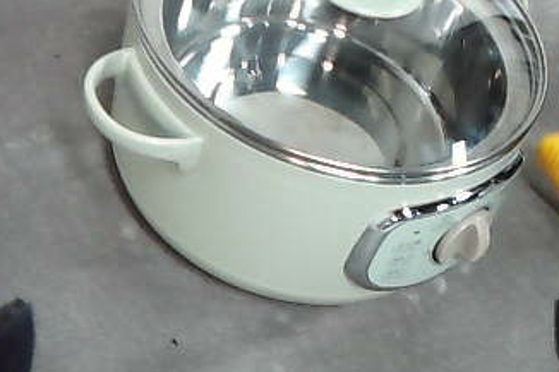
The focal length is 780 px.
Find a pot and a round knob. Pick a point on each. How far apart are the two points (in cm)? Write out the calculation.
Pot: pixel (330, 78), depth ≈ 55.6 cm
Round knob: pixel (463, 244), depth ≈ 42.0 cm
Gap in the image plane ≈ 12.4 cm
Depth gap = 55.6 − 42.0 = 13.6 cm
Distance = √(gap in the image plane² + depth gap²) = √(12.4² + 13.6²) = 18.4 cm
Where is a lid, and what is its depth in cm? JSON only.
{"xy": [295, 76], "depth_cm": 55.8}
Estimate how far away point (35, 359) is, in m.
0.414
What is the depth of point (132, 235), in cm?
47.7
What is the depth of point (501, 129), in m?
0.427
